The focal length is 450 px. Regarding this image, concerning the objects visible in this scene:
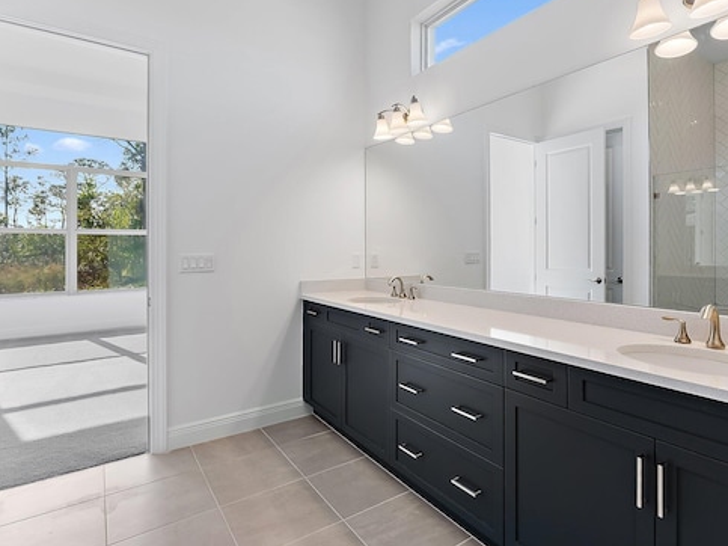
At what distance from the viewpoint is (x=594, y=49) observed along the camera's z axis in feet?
6.09

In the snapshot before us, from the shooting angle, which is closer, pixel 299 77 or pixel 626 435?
pixel 626 435

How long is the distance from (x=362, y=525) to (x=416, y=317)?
92cm

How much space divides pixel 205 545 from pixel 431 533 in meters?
0.91

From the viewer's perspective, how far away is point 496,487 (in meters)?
1.68

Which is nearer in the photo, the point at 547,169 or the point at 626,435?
the point at 626,435

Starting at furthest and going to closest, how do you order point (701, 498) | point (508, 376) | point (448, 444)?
1. point (448, 444)
2. point (508, 376)
3. point (701, 498)

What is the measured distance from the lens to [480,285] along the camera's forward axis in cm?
252

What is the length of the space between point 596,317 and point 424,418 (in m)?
0.89

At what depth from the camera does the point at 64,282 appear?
6343 mm

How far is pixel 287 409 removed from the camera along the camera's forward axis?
10.5 ft

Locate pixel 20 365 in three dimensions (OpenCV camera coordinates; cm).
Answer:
(-333, 89, 480)

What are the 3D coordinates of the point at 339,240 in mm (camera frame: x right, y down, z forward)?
(-168, -247, 3377)

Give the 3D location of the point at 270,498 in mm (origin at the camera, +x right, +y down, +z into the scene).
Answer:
(-433, 1068, 2250)

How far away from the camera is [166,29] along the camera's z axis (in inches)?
106

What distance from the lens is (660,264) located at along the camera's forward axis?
168 centimetres

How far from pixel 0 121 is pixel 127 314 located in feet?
9.09

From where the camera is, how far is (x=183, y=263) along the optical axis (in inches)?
111

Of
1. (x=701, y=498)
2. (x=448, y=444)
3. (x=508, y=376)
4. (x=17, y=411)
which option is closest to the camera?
(x=701, y=498)

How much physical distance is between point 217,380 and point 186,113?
1.65 meters

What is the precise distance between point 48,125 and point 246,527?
593 cm

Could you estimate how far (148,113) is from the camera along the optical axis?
2697 millimetres
